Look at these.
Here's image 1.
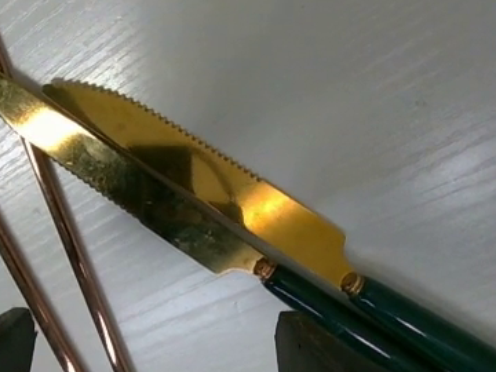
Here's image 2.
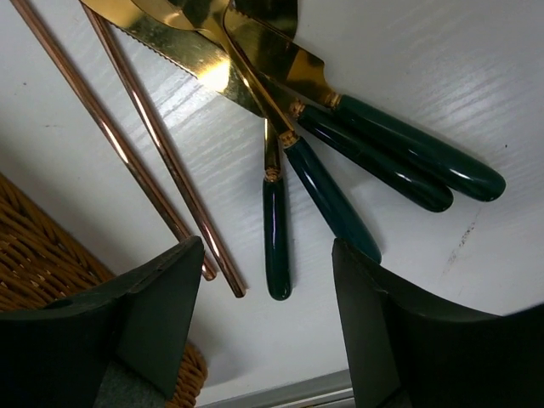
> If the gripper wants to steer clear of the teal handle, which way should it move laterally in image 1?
left
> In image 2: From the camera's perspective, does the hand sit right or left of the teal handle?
left
